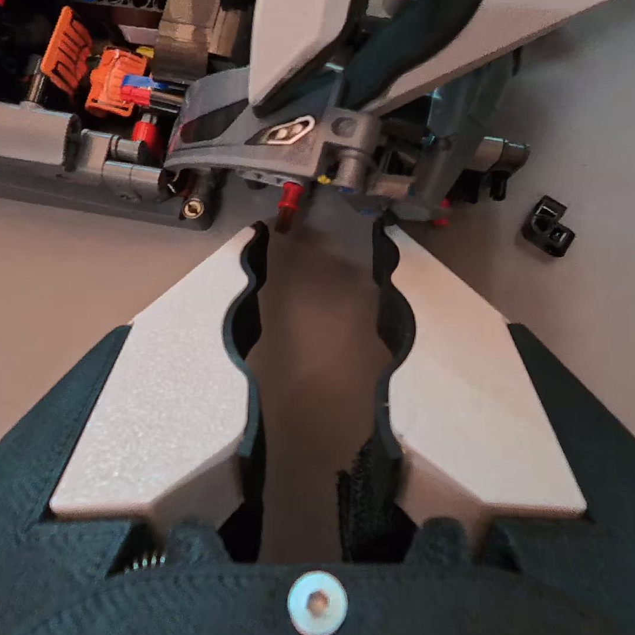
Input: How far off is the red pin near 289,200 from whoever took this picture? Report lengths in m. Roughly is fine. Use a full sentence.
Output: The camera depth at the red pin near 289,200 is 0.12 m.
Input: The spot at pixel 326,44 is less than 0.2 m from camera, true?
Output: Yes
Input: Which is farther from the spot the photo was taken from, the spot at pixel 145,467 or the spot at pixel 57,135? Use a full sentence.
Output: Seen from the camera, of the spot at pixel 145,467 and the spot at pixel 57,135 the further one is the spot at pixel 57,135.
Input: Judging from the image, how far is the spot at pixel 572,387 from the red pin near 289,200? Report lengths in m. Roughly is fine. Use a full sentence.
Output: Taking depth into account, the spot at pixel 572,387 and the red pin near 289,200 are 0.08 m apart.
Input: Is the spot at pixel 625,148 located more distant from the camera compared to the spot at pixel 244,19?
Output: Yes
